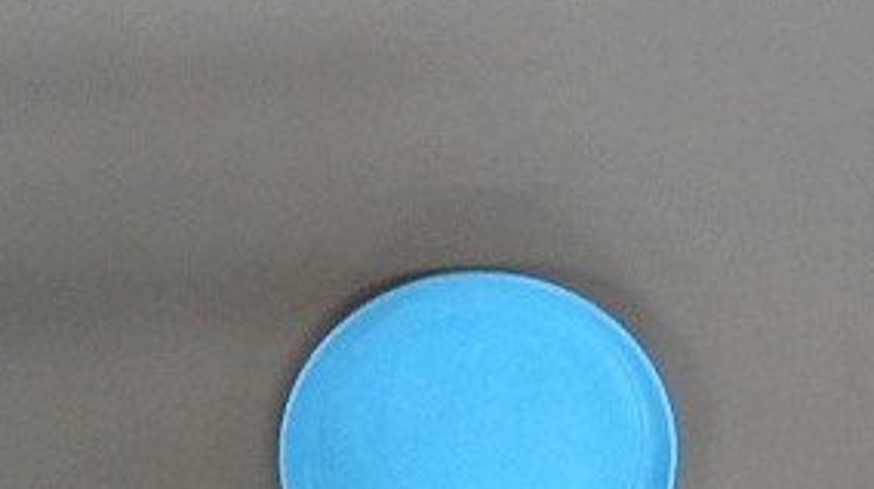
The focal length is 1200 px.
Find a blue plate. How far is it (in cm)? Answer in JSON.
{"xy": [475, 432], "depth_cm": 61.1}
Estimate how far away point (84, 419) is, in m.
0.604
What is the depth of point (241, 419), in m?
0.607
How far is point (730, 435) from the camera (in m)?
0.619
